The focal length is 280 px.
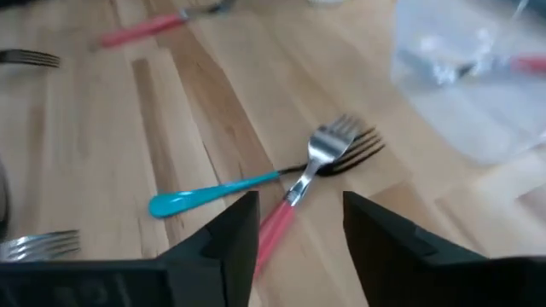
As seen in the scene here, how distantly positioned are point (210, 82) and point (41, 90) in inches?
7.15

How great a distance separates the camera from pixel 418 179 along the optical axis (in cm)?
20.0

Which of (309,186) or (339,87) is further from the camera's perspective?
(339,87)

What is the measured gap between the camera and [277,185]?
0.677 feet

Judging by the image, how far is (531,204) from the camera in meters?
0.183

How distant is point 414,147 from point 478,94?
0.279 ft

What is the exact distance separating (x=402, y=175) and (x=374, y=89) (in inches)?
3.53

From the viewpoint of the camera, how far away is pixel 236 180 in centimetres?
21.1

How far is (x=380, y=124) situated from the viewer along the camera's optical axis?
23.0 centimetres

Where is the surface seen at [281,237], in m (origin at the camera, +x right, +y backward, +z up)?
(0.002, -0.185, -0.055)

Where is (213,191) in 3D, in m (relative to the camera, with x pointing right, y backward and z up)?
(-0.047, -0.205, -0.027)

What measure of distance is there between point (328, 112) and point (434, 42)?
145 millimetres

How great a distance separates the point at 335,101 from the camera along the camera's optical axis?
248mm

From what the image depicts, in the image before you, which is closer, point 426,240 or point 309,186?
point 426,240

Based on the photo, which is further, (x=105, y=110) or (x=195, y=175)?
(x=105, y=110)

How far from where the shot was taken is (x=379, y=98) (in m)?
0.245

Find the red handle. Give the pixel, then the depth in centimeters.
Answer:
[275,229], 17.8 centimeters

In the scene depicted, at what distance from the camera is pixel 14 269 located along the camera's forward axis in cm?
3.5
